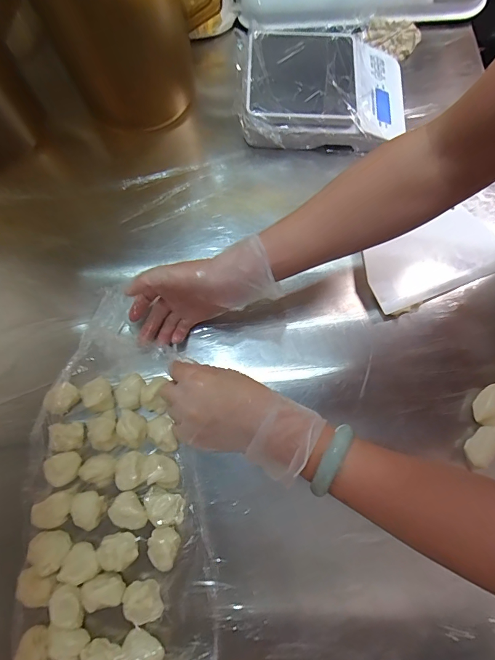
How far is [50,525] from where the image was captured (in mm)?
376

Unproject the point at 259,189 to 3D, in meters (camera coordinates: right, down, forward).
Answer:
(0.017, -0.194, 0.507)

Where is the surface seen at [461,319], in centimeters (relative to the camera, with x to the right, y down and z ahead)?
(26.4, -1.3, 45.1)

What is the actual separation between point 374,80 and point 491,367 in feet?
1.372

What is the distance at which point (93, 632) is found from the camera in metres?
0.367

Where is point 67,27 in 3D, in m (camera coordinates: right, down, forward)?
(-0.292, -0.491, 0.593)

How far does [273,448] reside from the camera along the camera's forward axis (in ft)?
1.004

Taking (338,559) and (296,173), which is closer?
(296,173)

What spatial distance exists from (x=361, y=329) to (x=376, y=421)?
10.9cm

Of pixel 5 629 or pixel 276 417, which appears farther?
pixel 5 629

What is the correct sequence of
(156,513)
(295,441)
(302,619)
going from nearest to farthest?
(295,441), (156,513), (302,619)

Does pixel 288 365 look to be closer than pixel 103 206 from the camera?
Yes

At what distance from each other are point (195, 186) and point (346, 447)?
0.386 meters

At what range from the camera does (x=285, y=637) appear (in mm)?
761

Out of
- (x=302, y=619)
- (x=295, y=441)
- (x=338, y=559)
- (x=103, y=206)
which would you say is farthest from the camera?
(x=338, y=559)

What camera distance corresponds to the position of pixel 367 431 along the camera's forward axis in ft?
1.360

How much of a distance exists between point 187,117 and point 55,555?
0.573 meters

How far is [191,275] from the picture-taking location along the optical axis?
1.175ft

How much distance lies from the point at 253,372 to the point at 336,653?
67.0cm

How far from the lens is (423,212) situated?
0.334m

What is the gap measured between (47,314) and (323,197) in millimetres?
353

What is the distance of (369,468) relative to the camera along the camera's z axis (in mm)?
286

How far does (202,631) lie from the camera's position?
360 millimetres
